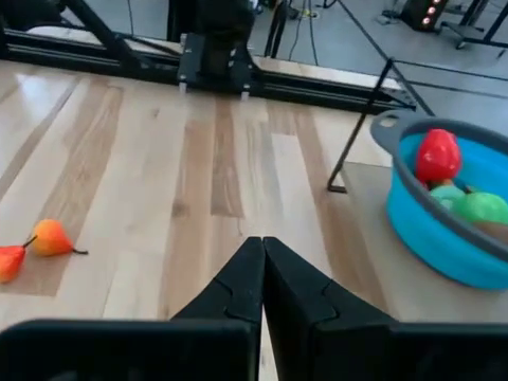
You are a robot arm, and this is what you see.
the red strawberry width, estimated - 0.043 meters
farther target (the blue bowl, the red strawberry) - the red strawberry
